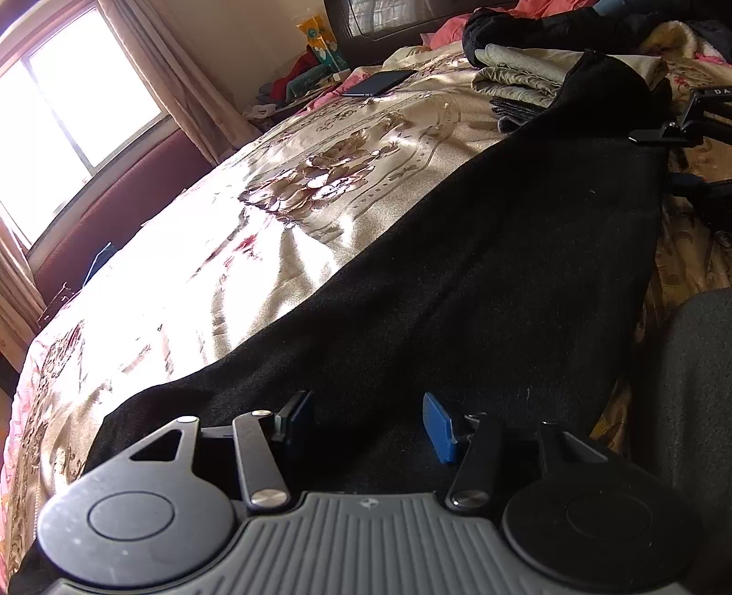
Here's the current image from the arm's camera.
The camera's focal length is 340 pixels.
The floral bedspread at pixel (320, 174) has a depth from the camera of 450 millimeters.
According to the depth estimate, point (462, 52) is 642 millimeters from the camera.
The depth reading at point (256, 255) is 347 millimeters.
